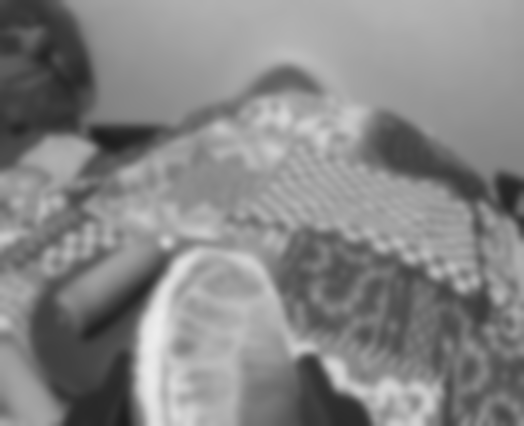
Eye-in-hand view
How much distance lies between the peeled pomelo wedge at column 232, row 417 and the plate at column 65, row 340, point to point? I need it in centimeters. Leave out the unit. 20.3
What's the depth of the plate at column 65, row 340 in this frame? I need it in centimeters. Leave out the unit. 23.7
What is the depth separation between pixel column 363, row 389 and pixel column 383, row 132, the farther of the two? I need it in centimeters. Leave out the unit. 34.5
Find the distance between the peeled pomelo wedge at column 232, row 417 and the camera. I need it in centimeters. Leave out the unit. 8.9
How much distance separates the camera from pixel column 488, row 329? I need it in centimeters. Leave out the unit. 30.0
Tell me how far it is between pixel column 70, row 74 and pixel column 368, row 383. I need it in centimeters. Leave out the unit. 170.6
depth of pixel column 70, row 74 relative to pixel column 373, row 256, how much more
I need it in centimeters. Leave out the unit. 113.2
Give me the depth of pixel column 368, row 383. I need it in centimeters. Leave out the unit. 22.5
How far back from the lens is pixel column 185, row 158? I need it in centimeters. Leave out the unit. 49.6
